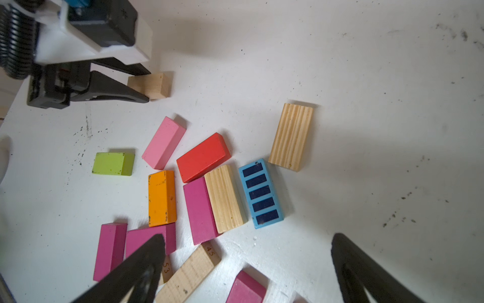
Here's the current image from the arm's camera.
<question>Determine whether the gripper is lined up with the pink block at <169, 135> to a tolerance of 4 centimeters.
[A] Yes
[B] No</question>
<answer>[B]</answer>
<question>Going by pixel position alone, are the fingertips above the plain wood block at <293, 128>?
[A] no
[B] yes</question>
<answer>[A]</answer>
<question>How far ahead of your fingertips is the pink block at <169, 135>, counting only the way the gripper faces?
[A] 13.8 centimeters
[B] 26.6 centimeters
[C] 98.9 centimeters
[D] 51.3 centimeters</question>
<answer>[A]</answer>
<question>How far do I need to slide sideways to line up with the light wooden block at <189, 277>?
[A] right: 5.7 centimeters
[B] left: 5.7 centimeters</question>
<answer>[B]</answer>
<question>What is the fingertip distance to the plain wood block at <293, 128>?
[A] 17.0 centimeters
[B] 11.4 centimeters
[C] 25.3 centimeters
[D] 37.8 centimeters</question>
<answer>[B]</answer>
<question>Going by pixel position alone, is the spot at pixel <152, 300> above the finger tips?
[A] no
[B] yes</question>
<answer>[A]</answer>
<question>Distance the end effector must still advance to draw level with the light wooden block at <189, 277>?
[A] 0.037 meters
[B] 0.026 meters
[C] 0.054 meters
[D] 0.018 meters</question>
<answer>[A]</answer>
